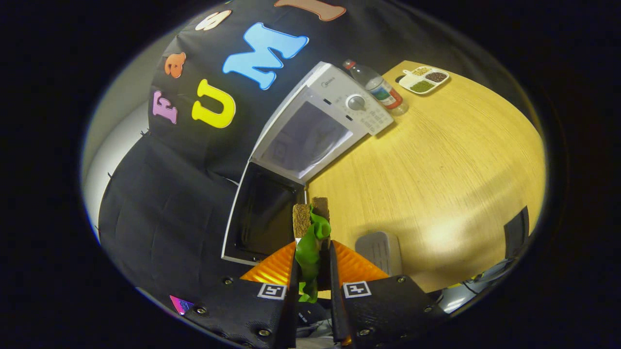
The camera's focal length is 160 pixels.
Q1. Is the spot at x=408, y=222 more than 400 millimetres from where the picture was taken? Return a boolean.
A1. false

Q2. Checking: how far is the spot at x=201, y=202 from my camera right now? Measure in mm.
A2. Roughly 933 millimetres.

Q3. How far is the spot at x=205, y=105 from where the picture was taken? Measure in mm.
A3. The spot at x=205, y=105 sits about 644 millimetres away.

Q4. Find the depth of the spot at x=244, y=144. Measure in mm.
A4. Looks like 899 millimetres.

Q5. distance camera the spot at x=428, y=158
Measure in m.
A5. Roughly 0.265 metres.

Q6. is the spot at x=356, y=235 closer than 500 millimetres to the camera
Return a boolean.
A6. true

